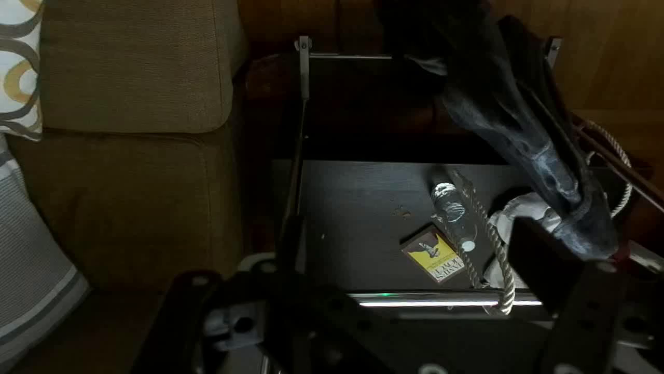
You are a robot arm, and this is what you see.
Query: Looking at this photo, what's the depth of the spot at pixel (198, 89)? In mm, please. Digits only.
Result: 744
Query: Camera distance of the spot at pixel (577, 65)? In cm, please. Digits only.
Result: 122.0
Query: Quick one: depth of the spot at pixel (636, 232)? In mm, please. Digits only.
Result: 1618
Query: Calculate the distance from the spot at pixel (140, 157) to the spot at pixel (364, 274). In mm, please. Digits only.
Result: 637
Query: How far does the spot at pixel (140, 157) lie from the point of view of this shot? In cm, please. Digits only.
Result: 82.3
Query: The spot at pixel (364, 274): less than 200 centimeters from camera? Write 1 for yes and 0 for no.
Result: 1
